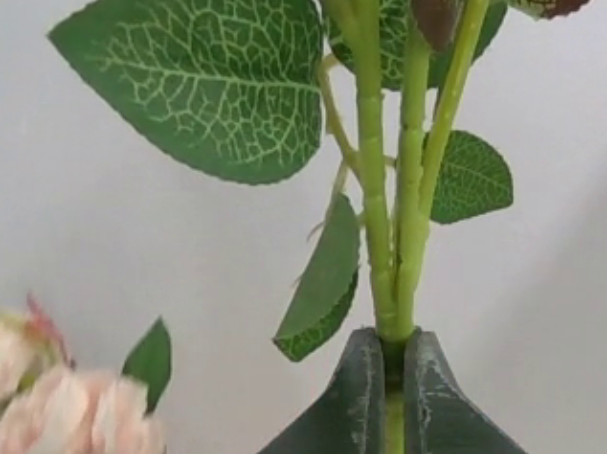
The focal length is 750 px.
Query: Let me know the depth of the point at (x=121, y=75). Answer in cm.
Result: I'd estimate 11.6 cm.
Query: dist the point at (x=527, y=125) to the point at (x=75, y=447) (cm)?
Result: 34.9 cm or so.
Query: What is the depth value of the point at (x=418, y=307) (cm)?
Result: 54.1 cm from the camera.
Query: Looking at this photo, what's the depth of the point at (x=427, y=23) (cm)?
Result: Close to 11.2 cm.
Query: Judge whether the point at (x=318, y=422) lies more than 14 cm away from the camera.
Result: No.
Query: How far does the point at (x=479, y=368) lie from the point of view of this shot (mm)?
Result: 572 mm, roughly.
